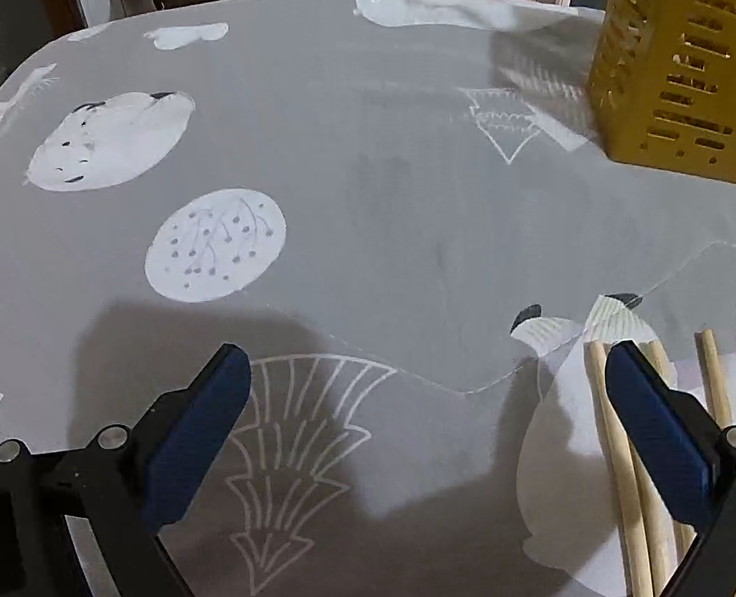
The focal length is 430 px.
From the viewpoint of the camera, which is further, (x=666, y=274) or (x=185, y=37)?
(x=185, y=37)

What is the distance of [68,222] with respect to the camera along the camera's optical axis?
18.2 cm

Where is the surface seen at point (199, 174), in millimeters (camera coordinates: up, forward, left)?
(57, 193, 83)

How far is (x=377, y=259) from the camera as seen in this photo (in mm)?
162

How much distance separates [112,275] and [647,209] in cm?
24.1

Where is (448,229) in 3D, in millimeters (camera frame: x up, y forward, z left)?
(27, 168, -32)

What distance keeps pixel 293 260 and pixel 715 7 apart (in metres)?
0.207

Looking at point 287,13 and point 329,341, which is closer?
point 329,341

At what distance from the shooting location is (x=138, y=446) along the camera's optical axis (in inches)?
2.91

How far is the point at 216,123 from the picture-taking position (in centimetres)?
21.3

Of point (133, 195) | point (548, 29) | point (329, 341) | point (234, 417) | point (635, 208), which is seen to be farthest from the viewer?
point (548, 29)

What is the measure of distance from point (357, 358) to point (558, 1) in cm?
135.9

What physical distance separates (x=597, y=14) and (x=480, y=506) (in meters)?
0.359

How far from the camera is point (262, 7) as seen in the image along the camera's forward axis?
29.7cm

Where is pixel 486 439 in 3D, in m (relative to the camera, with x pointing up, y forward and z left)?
(-0.044, 0.126, -0.035)

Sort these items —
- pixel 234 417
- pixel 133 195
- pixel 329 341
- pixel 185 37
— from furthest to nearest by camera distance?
1. pixel 185 37
2. pixel 133 195
3. pixel 329 341
4. pixel 234 417

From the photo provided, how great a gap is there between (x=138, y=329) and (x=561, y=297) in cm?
16.0

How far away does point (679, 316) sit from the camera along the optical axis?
138mm

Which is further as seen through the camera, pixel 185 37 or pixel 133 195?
pixel 185 37

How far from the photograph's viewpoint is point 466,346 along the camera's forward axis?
0.143 metres

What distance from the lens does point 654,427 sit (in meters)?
0.078

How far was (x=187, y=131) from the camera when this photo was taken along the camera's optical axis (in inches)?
8.33

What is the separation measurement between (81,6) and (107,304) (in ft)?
4.650
